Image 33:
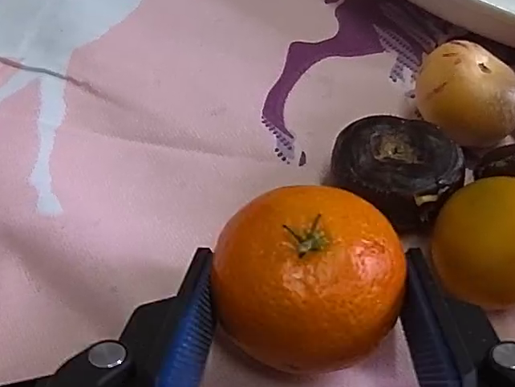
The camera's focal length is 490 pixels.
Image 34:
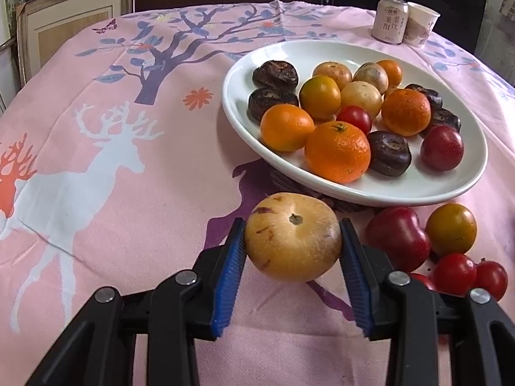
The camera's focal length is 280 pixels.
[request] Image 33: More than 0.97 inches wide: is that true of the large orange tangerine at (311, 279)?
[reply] Yep.
